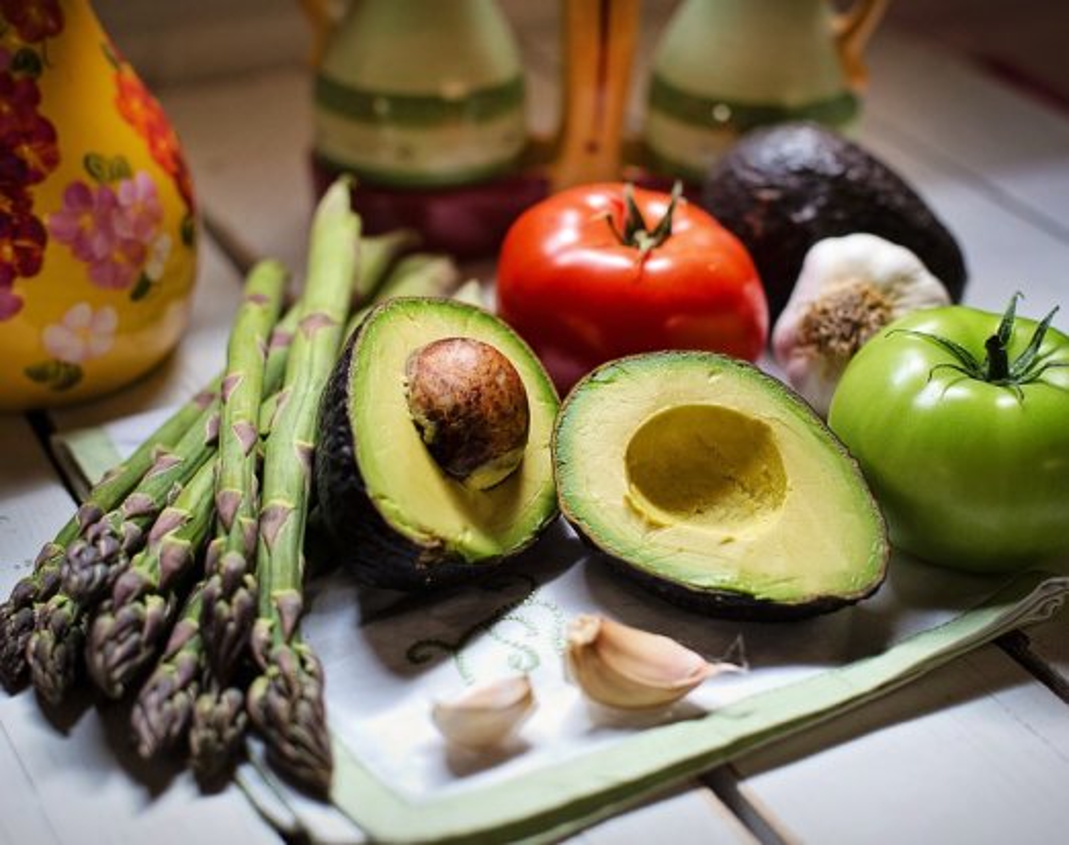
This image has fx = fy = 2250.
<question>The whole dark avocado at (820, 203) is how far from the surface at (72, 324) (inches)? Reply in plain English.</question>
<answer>About 9.8 inches apart.</answer>
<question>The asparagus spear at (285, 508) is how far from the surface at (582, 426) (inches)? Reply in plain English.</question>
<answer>About 3.4 inches apart.</answer>
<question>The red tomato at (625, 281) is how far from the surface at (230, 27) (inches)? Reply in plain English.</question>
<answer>About 13.9 inches apart.</answer>
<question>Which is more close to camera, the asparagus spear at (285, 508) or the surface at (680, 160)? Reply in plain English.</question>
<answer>Should be the asparagus spear at (285, 508).</answer>
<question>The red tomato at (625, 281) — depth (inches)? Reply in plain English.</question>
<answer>27.6 inches or so.</answer>
